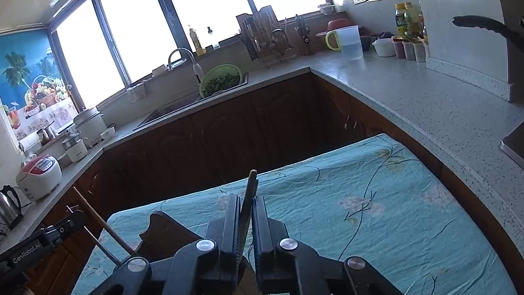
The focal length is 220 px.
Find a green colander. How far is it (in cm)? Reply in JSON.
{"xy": [226, 76], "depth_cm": 137.1}
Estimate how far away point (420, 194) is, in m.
0.258
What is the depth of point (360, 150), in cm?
41.4
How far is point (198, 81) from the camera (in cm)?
158.3
